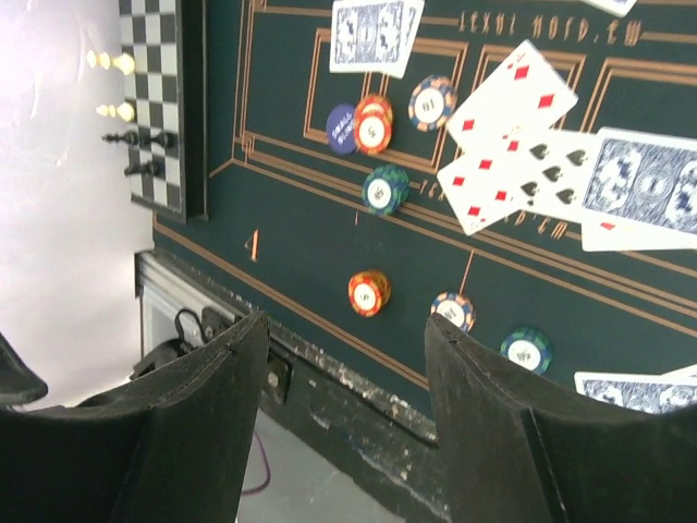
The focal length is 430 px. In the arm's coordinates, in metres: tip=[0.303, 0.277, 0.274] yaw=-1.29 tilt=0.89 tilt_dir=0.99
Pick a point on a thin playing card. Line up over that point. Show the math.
Thin playing card: pixel (645, 173)
Spot straight below the gripper: (546, 234)
Offset right in the picture ≈ 0.060 m
Offset up in the picture ≈ 0.049 m
Picture right, in the arm's axes = (cos(yaw), sin(yaw)) = (cos(-1.29), sin(-1.29)) = (0.277, -0.961)
Picture up, in the arm's axes = (-sin(yaw), cos(yaw)) = (0.961, 0.277)
Move = offset right × picture right + offset up × picture up = 0.060 × (0.277, -0.961) + 0.049 × (0.961, 0.277) = (0.064, -0.044) m
Goal = tip + move = (0.303, 0.277) + (0.064, -0.044) = (0.367, 0.233) m
Length of the move = √(0.064² + (-0.044)²) = 0.078 m
Lined up before the move (within 0.02 m)? 0.078 ≥ 0.02, so no
